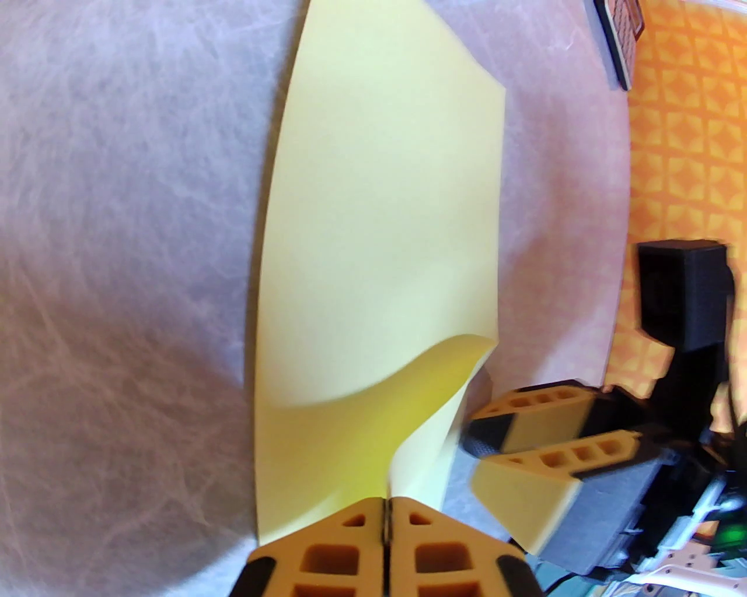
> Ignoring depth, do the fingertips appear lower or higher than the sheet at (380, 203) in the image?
Lower.
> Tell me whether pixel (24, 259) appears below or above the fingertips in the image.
Above.
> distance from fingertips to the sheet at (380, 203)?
7.3 cm.
